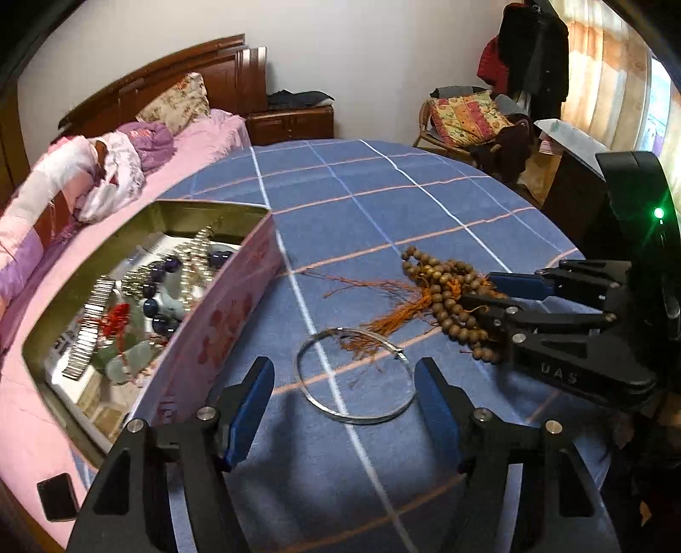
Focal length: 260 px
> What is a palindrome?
A palindrome is a word or phrase that reads the same forwards and backwards.
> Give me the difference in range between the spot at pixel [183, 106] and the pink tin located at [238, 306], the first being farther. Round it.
Around 0.85 m, I think.
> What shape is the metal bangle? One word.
Round
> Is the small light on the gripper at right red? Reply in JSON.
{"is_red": false, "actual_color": "green"}
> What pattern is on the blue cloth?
White and orange crossing lines
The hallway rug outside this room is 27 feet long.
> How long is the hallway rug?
27 feet
